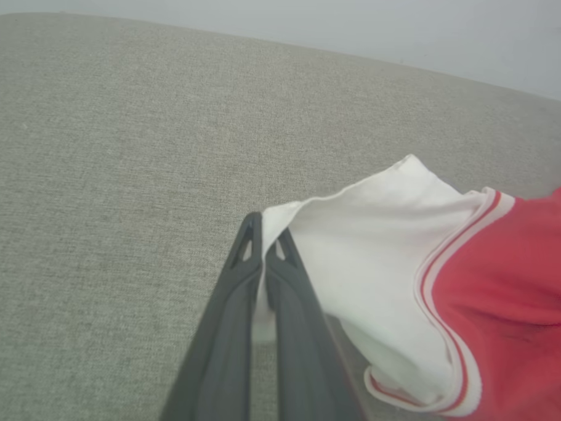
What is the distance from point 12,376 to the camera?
124 mm

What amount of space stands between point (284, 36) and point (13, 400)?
59.8 cm

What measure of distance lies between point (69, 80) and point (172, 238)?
194mm

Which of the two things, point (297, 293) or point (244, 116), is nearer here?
point (297, 293)

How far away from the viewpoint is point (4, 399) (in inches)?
4.70

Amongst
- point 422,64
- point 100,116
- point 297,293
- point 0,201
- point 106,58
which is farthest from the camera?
point 422,64

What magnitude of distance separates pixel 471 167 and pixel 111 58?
1.161 feet

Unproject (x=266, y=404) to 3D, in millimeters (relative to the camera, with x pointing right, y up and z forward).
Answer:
(-6, -90, 140)

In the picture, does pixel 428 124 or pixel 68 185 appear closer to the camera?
pixel 68 185

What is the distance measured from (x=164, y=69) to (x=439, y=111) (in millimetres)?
289

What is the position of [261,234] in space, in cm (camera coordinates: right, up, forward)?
(-0.6, -0.7, 8.9)

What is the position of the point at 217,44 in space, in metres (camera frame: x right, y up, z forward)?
(-0.077, 0.199, 0.349)

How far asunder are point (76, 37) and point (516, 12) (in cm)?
70.5

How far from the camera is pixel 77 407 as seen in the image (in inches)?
4.91

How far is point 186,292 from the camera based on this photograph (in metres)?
0.159

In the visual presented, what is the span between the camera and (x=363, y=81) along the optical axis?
0.342m

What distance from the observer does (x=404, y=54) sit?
0.573m

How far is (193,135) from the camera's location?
0.742 ft

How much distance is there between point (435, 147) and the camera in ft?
0.896

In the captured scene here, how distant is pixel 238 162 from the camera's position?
0.711 ft

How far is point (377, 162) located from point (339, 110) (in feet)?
0.243

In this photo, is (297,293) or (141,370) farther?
(141,370)

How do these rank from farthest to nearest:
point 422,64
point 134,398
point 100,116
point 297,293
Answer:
1. point 422,64
2. point 100,116
3. point 134,398
4. point 297,293
